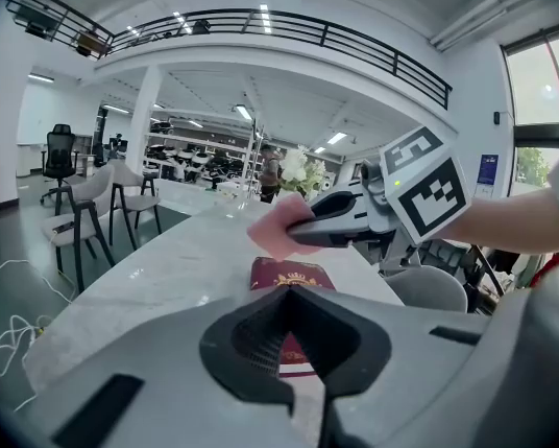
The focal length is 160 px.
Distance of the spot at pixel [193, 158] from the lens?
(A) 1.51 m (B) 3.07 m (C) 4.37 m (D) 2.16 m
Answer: (D)
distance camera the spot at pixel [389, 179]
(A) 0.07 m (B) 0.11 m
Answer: (B)
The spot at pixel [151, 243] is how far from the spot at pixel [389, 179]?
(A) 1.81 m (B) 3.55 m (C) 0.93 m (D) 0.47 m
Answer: (D)
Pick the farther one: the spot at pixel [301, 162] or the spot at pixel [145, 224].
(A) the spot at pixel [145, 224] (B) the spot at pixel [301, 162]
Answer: (A)
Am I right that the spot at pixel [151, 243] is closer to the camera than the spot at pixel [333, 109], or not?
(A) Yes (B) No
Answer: (A)
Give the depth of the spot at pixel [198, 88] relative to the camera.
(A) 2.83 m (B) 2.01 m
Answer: (A)
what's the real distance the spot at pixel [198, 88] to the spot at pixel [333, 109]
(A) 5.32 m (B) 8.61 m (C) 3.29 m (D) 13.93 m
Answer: (C)
